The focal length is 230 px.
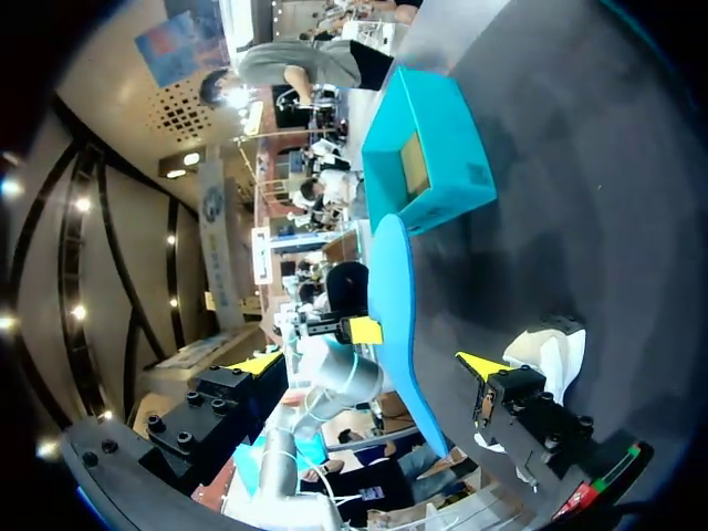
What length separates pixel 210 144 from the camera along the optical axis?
4517 mm

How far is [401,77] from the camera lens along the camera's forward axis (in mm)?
330

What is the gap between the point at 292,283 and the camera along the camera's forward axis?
103.71 inches

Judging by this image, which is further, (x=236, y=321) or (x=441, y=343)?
(x=236, y=321)

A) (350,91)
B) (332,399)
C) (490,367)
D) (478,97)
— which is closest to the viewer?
(490,367)

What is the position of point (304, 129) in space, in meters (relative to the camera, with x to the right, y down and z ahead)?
(-1.810, -3.930, 5.394)

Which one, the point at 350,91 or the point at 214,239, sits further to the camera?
the point at 214,239

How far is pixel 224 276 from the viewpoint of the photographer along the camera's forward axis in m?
5.904

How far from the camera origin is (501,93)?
267mm

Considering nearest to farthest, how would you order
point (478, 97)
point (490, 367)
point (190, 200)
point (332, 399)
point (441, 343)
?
1. point (490, 367)
2. point (478, 97)
3. point (332, 399)
4. point (441, 343)
5. point (190, 200)

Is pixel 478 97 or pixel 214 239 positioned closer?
pixel 478 97

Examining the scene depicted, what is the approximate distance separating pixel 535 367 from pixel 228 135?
7.011 m

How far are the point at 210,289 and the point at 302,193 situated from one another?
553.1cm

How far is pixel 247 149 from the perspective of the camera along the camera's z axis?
506.4cm

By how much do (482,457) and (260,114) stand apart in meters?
6.825

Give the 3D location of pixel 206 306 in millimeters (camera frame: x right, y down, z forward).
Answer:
(-5202, 1105, 6008)

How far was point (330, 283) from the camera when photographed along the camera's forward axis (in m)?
0.319

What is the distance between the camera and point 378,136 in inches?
23.63

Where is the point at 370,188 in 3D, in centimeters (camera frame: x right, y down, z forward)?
(-0.1, -25.4, 67.8)

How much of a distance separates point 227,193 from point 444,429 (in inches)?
273.48

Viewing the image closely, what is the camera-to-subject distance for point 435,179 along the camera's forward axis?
32.0cm

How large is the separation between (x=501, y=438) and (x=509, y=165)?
0.395 meters

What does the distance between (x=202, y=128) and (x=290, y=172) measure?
116.59 inches
